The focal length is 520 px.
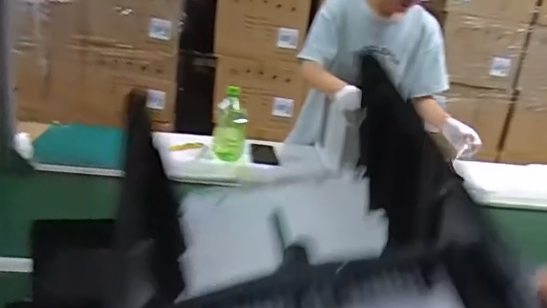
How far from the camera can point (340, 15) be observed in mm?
1499

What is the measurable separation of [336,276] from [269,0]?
228.4cm

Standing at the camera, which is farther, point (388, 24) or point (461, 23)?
point (461, 23)

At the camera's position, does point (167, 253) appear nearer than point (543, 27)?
Yes

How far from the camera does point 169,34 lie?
249.5cm

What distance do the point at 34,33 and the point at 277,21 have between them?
113.6 cm

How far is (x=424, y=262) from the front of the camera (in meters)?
0.291

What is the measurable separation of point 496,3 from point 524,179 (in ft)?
4.461

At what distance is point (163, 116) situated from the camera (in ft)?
8.722

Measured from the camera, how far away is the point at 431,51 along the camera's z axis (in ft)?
5.141

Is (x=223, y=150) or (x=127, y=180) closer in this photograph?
(x=127, y=180)

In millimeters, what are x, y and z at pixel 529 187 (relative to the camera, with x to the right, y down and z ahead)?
(762, 100, 1554)

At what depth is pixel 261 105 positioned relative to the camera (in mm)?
2679

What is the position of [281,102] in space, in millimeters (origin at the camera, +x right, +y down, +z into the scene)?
(3, -20, 202)

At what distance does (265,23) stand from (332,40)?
39.68 inches

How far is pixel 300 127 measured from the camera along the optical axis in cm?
174.8

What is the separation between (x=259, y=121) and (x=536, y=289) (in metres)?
2.474

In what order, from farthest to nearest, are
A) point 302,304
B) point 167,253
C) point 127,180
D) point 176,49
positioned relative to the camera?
point 176,49
point 167,253
point 127,180
point 302,304

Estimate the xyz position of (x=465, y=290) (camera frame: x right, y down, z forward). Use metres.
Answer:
(0.099, 0.070, 0.268)

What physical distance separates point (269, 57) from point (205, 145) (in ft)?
3.959

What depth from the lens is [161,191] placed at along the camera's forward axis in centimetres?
38.3

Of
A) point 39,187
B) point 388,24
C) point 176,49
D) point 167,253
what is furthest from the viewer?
point 176,49

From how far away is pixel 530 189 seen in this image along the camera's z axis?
153.9 centimetres
